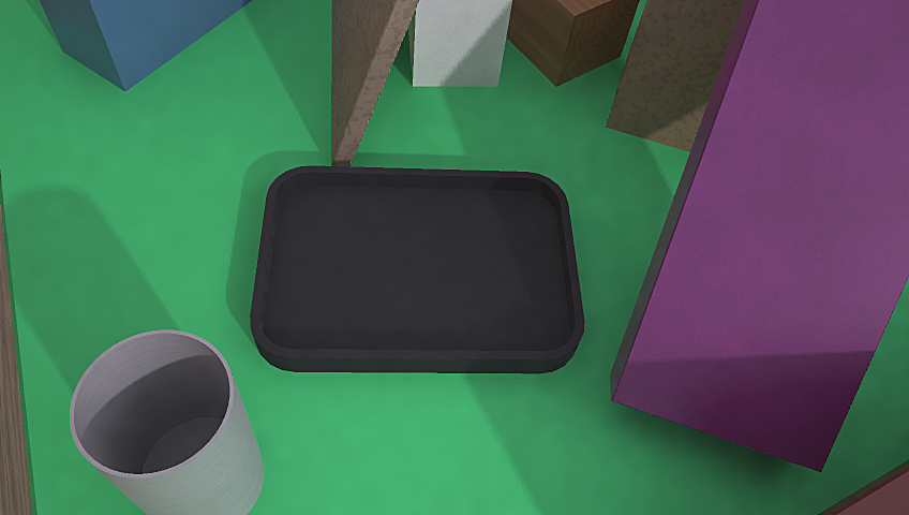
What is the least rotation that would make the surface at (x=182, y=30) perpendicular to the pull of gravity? 90 degrees
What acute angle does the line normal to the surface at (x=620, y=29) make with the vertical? 90 degrees
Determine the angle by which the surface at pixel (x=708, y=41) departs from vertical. 0 degrees
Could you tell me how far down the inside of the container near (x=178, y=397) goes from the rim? 6cm
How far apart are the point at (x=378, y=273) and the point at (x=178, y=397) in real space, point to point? 9cm
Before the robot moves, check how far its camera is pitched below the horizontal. 57 degrees
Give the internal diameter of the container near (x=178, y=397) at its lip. 4cm
